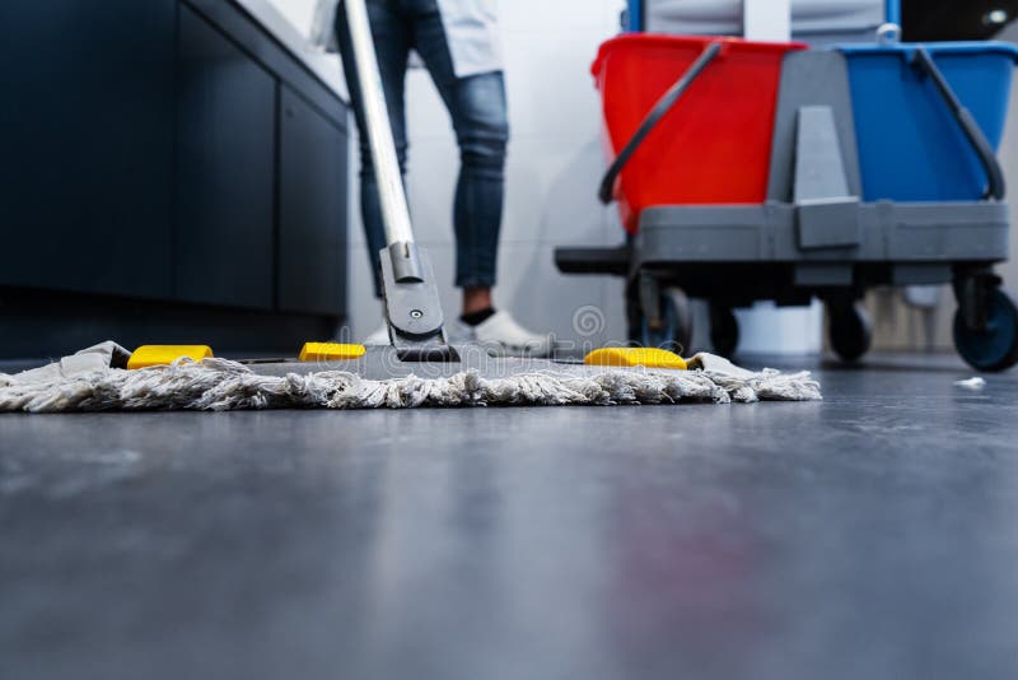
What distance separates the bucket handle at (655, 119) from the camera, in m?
Roughly 1.294 m.

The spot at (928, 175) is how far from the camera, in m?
Roughly 1.338 m.

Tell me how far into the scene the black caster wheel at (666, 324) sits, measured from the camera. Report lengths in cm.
Roughly 144.6 cm.

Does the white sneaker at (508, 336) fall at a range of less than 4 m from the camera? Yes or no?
Yes.

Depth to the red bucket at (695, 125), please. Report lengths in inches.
Roughly 53.0 in.

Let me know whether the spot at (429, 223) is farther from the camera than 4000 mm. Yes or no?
No.

